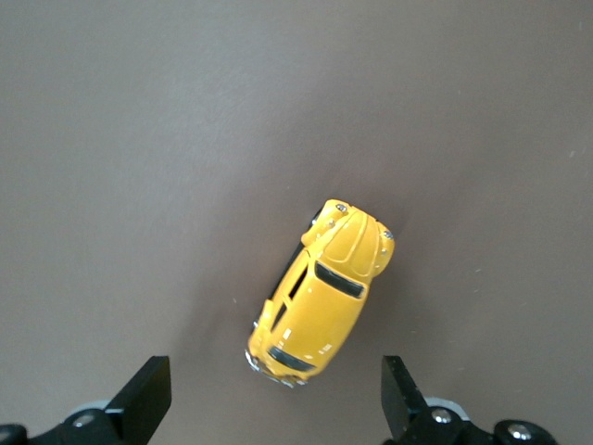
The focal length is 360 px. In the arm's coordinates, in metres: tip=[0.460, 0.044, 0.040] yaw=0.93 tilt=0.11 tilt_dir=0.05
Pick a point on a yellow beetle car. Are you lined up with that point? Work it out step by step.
Yellow beetle car: at (311, 310)
Going straight down, the gripper lands at: (276, 342)
Offset right in the image ≈ 0.018 m
Offset up in the image ≈ 0.017 m
Image right, in the arm's axes = (cos(yaw), sin(yaw)) = (cos(0.93), sin(0.93)) = (0.598, 0.802)
Image up, in the arm's axes = (-sin(yaw), cos(yaw)) = (-0.802, 0.598)
Move = offset right · image right + offset up · image up = 0.018 · (0.598, 0.802) + 0.017 · (-0.802, 0.598) = (-0.003, 0.025) m
New position = tip + move = (0.460, 0.044) + (-0.003, 0.025) = (0.457, 0.069) m
Length of the move = √((-0.003)² + 0.025²) = 0.025 m
Lined up (within 0.02 m)? 0.025 ≥ 0.02, so no
